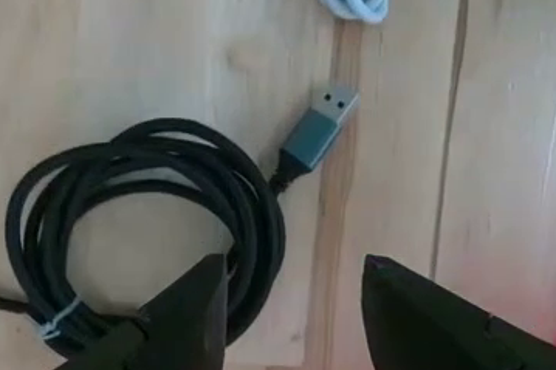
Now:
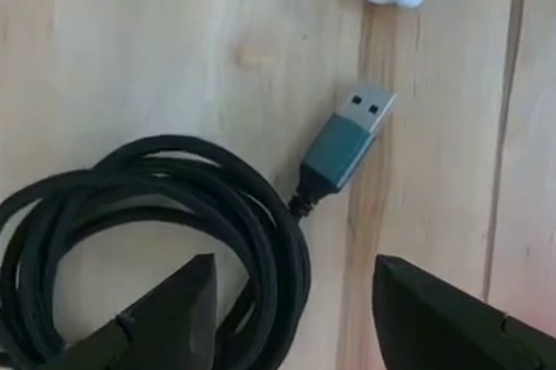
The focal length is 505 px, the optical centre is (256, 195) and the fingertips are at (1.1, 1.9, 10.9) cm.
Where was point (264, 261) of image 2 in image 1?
[247, 228]
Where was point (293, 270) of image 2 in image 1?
[271, 236]
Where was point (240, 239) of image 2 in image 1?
[229, 210]
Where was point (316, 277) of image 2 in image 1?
[290, 243]
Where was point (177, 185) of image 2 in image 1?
[179, 161]
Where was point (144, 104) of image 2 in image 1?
[150, 94]
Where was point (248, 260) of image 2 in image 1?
[234, 227]
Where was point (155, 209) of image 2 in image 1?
[159, 181]
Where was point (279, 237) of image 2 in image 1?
[261, 209]
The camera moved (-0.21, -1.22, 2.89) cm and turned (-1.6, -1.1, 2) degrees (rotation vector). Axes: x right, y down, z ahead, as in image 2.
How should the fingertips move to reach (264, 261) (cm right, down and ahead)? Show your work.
In image 1: (247, 228)
Lens distortion: small
With the camera's turn undone = (247, 228) rotated by (1.6, 1.1, -2) degrees = (258, 214)
Disparity in y = 214 - 261 = -47 px
Pixels from centre = 214 - 195 = 19 px
Depth = (focal length * move down - pixels from centre * move ahead) / disparity = (505 * (-1.22) - 19 * 2.89) / (-47) = (-616.1 - 54.91) / (-47) = -671.01 / (-47) = 14.3 cm
Right of the camera = (x - centre x) * depth / focal length = (264 - 256) * 14.3 / 505 = 0.2 cm
Down from the camera = (y - centre y) * depth / focal length = (261 - 195) * 14.3 / 505 = 1.9 cm
Offset = (right, down, depth) - fingertips = (0.2, 1.9, 14.3) - (1.1, 1.9, 10.9) = (-0.9, 0.0, 3.4) cm
Would the fingertips close on that exact spot? no
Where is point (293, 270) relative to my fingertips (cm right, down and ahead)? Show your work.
In image 1: (271, 236)
Lens distortion: small
With the camera's turn undone = (271, 236) rotated by (1.6, 1.1, -2) degrees = (282, 221)
Disparity in y = 221 - 270 = -49 px
Pixels from centre = 221 - 195 = 26 px
Depth = (focal length * move down - pixels from centre * move ahead) / disparity = (505 * (-1.22) - 26 * 2.89) / (-49) = (-616.1 - 75.14) / (-49) = -691.24 / (-49) = 14.1 cm
Right of the camera = (x - centre x) * depth / focal length = (293 - 256) * 14.1 / 505 = 1.0 cm
Down from the camera = (y - centre y) * depth / focal length = (270 - 195) * 14.1 / 505 = 2.1 cm
Offset = (right, down, depth) - fingertips = (1.0, 2.1, 14.1) - (1.1, 1.9, 10.9) = (-0.1, 0.2, 3.2) cm
Would the fingertips close on that exact spot? no
